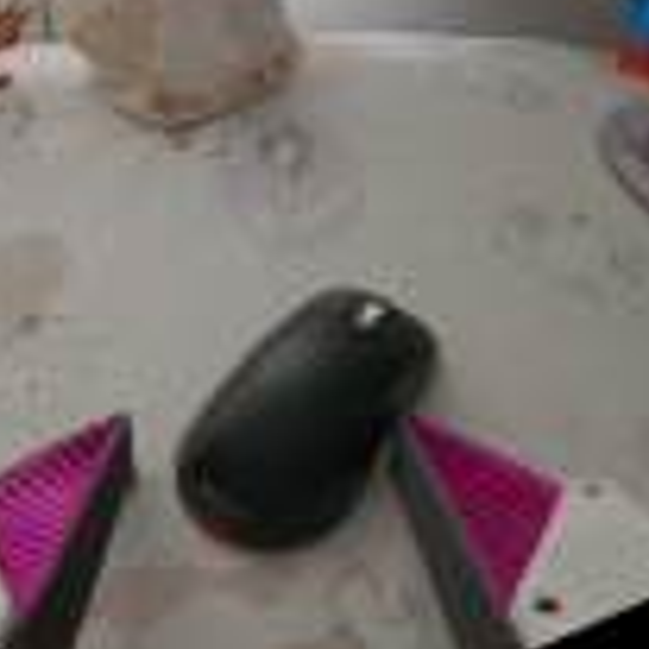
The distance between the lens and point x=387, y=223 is 30.8 centimeters.
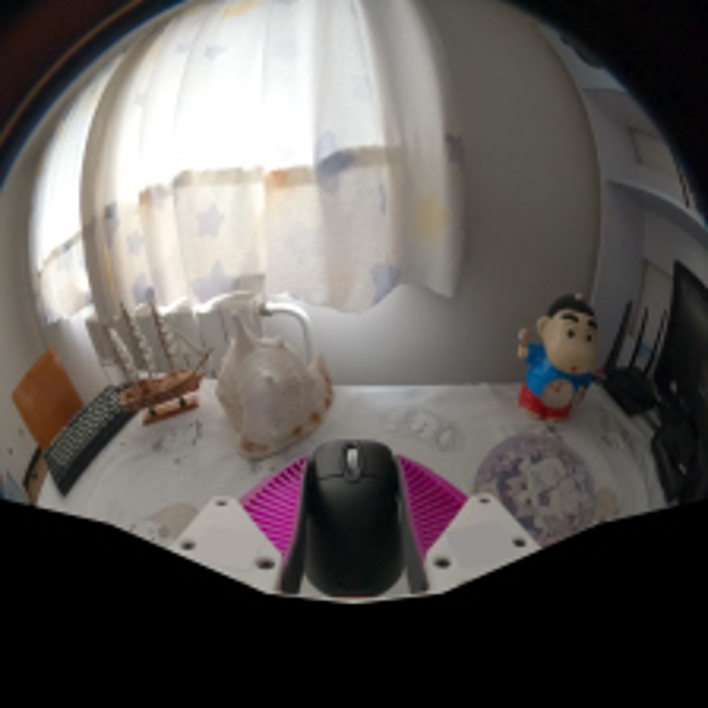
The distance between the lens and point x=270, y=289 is 61.6 centimeters.
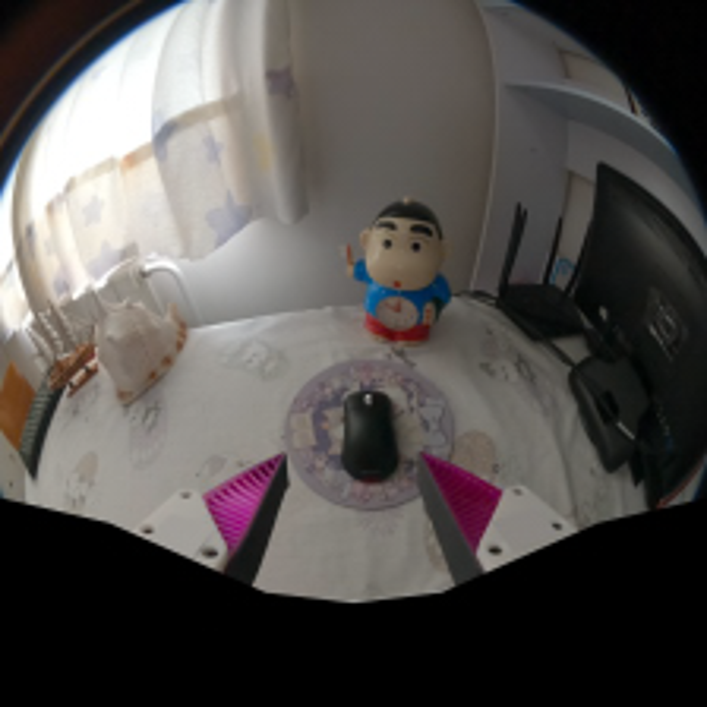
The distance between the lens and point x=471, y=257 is 70.4 centimeters.
